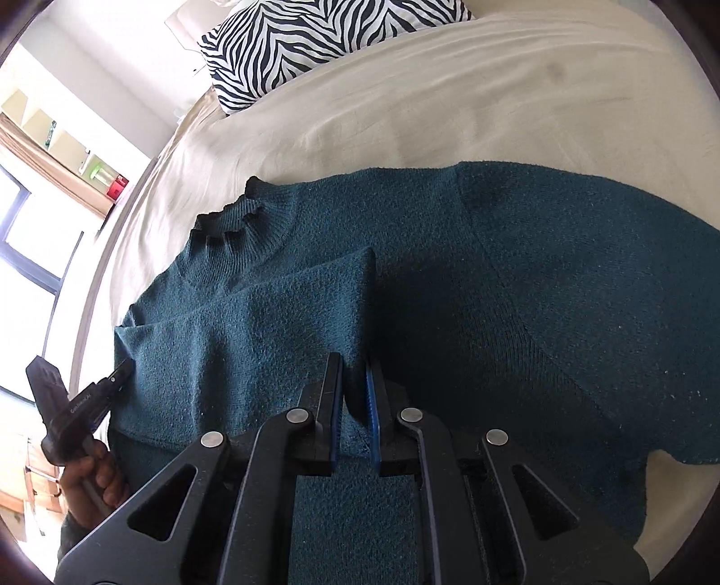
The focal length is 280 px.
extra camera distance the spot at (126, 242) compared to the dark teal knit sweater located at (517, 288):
14.1 inches
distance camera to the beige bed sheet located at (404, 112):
8.1 inches
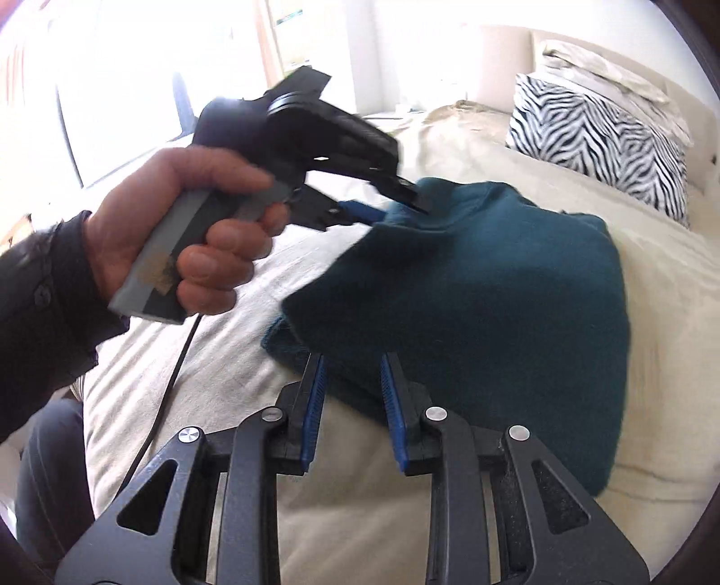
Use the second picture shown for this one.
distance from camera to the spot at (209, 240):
5.3 inches
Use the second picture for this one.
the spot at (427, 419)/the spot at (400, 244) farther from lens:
the spot at (400, 244)
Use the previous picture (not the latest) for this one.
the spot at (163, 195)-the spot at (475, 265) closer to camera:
the spot at (475, 265)
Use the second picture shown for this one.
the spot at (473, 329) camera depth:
6.6 inches
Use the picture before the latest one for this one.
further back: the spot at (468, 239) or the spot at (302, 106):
the spot at (302, 106)
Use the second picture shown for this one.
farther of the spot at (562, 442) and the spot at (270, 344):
the spot at (270, 344)
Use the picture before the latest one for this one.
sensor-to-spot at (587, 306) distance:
3.6 inches
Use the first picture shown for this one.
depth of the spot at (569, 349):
3.5 inches
